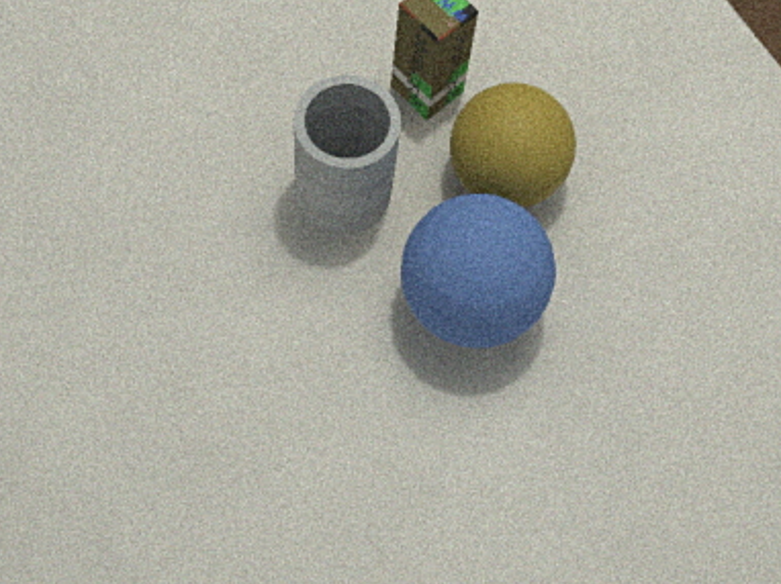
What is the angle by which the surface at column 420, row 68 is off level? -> 90°.
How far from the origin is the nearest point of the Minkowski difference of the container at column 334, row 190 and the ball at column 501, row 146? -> 1 in.
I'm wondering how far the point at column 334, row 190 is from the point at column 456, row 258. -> 3 in.
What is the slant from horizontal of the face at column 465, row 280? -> 35°.
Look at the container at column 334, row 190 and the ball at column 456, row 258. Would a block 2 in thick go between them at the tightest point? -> No.
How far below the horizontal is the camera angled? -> 66°.
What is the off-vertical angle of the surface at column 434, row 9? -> 90°.
